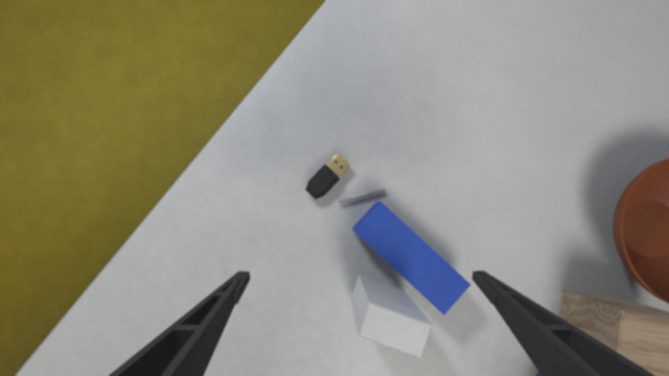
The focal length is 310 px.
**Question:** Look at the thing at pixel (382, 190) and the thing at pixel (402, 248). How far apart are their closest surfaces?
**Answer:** Approx. 0.4 cm.

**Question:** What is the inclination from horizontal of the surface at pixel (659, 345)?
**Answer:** Approx. 0°.

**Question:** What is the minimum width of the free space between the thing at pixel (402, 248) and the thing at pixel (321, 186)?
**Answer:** Approx. 3.0 cm.

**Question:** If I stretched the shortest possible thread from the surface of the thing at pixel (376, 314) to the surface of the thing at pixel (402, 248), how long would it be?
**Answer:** Approx. 0.7 cm.

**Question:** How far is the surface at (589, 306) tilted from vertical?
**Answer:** Approx. 0°.

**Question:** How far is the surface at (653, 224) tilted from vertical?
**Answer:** Approx. 90°.

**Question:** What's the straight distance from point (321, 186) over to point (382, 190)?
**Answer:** Approx. 4.3 cm.

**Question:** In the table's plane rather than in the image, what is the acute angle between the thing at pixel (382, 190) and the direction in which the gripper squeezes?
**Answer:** Approx. 15°.

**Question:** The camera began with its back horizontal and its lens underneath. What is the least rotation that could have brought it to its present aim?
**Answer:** Approx. 4°.

